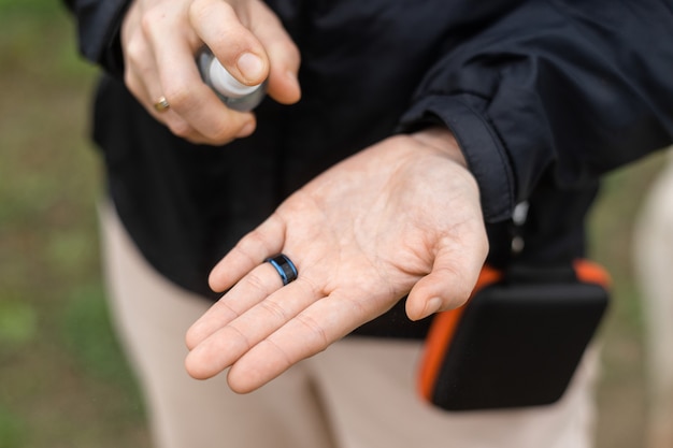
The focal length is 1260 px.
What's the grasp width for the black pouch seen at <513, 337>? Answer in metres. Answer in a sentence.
The breadth of the black pouch seen at <513, 337> is about 0.080 m.
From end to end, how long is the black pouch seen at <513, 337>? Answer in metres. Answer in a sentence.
In the real world, the longest dimension of the black pouch seen at <513, 337> is about 0.123 m.
